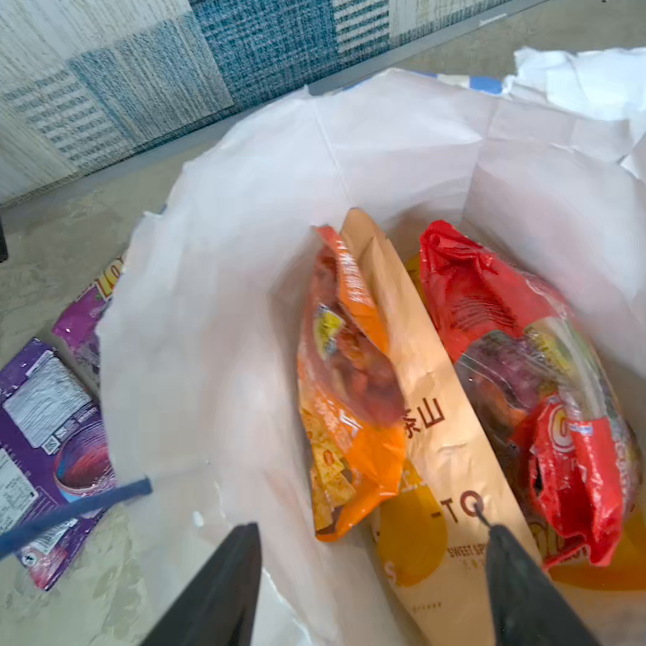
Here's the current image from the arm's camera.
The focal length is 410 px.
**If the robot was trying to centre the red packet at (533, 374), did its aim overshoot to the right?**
no

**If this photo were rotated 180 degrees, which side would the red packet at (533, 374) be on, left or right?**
left

